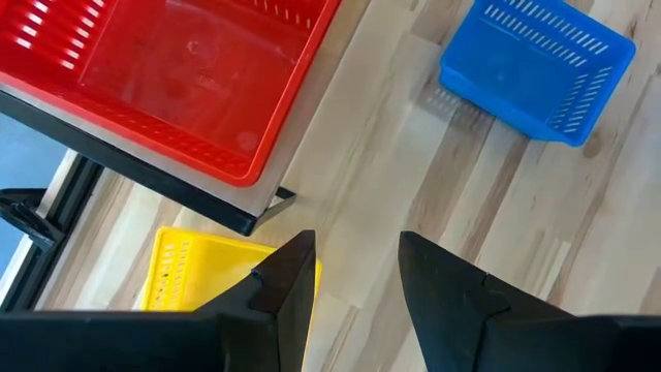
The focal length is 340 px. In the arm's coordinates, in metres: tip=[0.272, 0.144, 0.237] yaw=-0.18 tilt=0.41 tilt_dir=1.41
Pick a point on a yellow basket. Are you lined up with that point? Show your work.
Yellow basket: at (202, 262)
Spot straight below the gripper: (345, 221)
Offset right in the image ≈ -0.155 m
Offset up in the image ≈ -0.044 m
Image right, in the arm's axes = (cos(yaw), sin(yaw)) = (cos(-0.18), sin(-0.18)) = (0.984, -0.179)
Image up, in the arm's axes = (-sin(yaw), cos(yaw)) = (0.179, 0.984)
Move = offset right × image right + offset up × image up = -0.155 × (0.984, -0.179) + (-0.044) × (0.179, 0.984) = (-0.160, -0.016) m
Target = tip + move = (0.272, 0.144) + (-0.160, -0.016) = (0.112, 0.128) m
Distance to move = √((-0.160)² + (-0.016)²) = 0.161 m
Lined up (within 0.02 m)? 0.161 ≥ 0.02, so no
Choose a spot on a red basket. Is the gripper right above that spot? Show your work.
Red basket: at (178, 71)
Spot straight below the gripper: (345, 221)
Offset right in the image ≈ -0.113 m
Offset up in the image ≈ 0.102 m
Image right, in the arm's axes = (cos(yaw), sin(yaw)) = (cos(-0.18), sin(-0.18)) = (0.984, -0.179)
Image up, in the arm's axes = (-sin(yaw), cos(yaw)) = (0.179, 0.984)
Move = offset right × image right + offset up × image up = -0.113 × (0.984, -0.179) + 0.102 × (0.179, 0.984) = (-0.093, 0.121) m
Target = tip + move = (0.272, 0.144) + (-0.093, 0.121) = (0.179, 0.265) m
Distance to move = √((-0.093)² + 0.121²) = 0.153 m
Lined up (within 0.02 m)? 0.153 ≥ 0.02, so no
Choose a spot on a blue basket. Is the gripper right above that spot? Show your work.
Blue basket: at (535, 61)
Spot straight below the gripper: (345, 221)
Offset right in the image ≈ 0.212 m
Offset up in the image ≈ 0.178 m
Image right, in the arm's axes = (cos(yaw), sin(yaw)) = (cos(-0.18), sin(-0.18)) = (0.984, -0.179)
Image up, in the arm's axes = (-sin(yaw), cos(yaw)) = (0.179, 0.984)
Move = offset right × image right + offset up × image up = 0.212 × (0.984, -0.179) + 0.178 × (0.179, 0.984) = (0.240, 0.137) m
Target = tip + move = (0.272, 0.144) + (0.240, 0.137) = (0.512, 0.281) m
Distance to move = √(0.240² + 0.137²) = 0.276 m
Lined up (within 0.02 m)? 0.276 ≥ 0.02, so no
